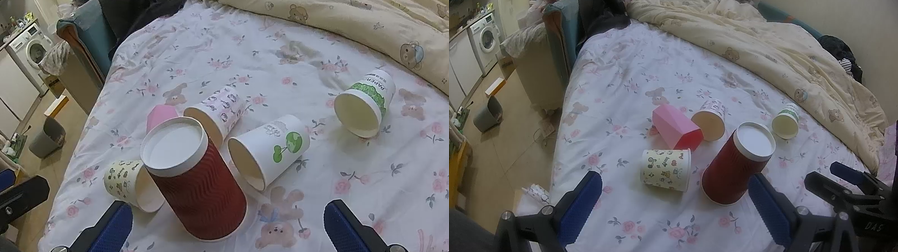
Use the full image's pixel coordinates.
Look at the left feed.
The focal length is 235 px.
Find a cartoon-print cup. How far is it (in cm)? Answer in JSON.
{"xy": [131, 185], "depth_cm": 25.7}
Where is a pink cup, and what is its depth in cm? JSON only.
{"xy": [160, 114], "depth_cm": 34.7}
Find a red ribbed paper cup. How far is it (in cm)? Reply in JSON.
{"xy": [195, 179], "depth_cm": 18.9}
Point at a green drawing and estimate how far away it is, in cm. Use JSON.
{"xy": [277, 156], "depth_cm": 24.9}
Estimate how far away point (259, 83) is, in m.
0.419
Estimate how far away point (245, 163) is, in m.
0.279
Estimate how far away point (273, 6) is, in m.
0.533
